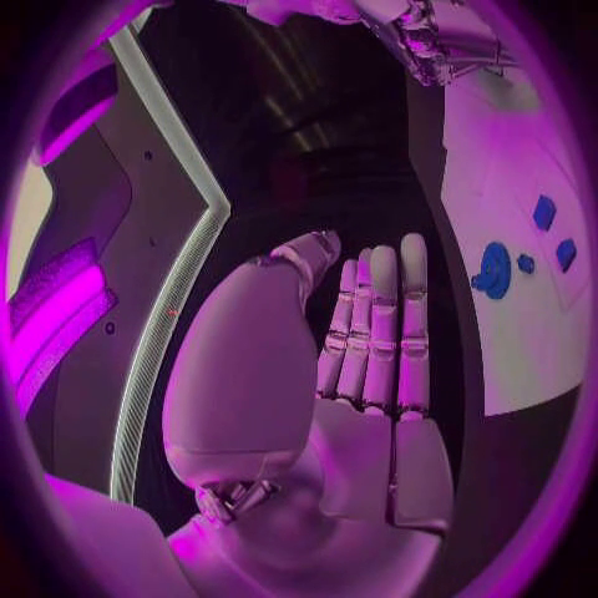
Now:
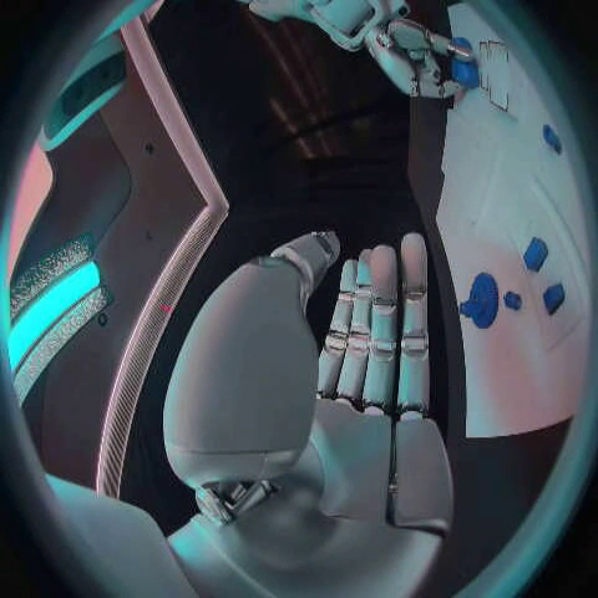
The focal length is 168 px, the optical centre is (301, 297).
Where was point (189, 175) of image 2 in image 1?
[189, 178]
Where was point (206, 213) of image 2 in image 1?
[208, 215]
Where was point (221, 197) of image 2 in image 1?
[222, 197]
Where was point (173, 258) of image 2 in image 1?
[178, 262]
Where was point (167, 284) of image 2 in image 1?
[173, 288]
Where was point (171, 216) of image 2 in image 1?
[173, 220]
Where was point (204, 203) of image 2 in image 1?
[206, 205]
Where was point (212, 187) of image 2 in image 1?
[212, 188]
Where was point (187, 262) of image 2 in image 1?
[191, 264]
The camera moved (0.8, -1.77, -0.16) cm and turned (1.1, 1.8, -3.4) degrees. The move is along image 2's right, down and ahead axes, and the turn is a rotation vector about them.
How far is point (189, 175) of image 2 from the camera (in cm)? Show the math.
Same point in image 1: (189, 178)
Lens distortion: too large to triangulate
Depth by eye ≈ 107.7 cm
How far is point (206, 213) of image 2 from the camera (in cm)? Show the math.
Same point in image 1: (208, 215)
Lens distortion: too large to triangulate
Depth by eye ≈ 130.1 cm
